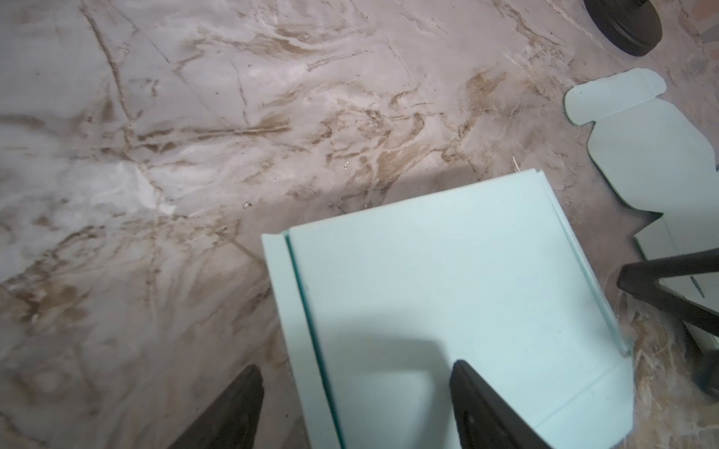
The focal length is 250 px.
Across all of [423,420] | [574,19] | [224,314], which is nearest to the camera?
[423,420]

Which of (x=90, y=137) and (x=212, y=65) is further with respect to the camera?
(x=212, y=65)

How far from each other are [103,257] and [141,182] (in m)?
0.04

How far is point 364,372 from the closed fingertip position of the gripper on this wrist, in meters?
0.008

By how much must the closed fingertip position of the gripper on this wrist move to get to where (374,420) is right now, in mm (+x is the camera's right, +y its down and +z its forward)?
(7, 8, -8)

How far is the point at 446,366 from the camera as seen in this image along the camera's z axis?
99mm

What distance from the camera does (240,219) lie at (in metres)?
0.13

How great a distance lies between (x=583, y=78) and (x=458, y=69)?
6.47 inches

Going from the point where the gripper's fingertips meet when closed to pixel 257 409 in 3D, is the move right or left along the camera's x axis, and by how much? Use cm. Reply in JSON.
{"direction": "left", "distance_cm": 3.4}

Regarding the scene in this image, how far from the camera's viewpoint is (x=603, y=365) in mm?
124

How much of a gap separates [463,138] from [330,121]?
0.10 meters

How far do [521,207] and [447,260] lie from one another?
6.0 centimetres

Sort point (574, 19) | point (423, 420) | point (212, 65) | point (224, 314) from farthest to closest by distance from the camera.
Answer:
point (574, 19)
point (212, 65)
point (224, 314)
point (423, 420)

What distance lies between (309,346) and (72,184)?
13.3cm

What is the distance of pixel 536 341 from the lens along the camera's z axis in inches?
4.50

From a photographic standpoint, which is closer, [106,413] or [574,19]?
[106,413]

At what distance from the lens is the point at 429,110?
0.637 ft

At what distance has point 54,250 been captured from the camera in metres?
0.11

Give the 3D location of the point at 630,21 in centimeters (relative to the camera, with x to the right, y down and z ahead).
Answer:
(33.0, -24.1, 30.5)

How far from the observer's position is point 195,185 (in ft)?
0.43

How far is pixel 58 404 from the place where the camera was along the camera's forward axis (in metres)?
0.10

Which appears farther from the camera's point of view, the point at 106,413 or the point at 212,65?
the point at 212,65

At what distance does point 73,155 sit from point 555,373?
0.24 metres

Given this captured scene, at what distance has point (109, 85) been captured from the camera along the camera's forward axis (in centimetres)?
13.4

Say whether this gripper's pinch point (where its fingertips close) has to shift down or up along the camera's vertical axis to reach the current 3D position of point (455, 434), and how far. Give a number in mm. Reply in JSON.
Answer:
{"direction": "down", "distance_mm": 17}

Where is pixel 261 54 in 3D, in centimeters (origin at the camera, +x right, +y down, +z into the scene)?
(-6.1, -11.1, 16.5)

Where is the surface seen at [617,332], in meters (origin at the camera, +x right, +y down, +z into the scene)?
(0.139, 0.047, 0.133)
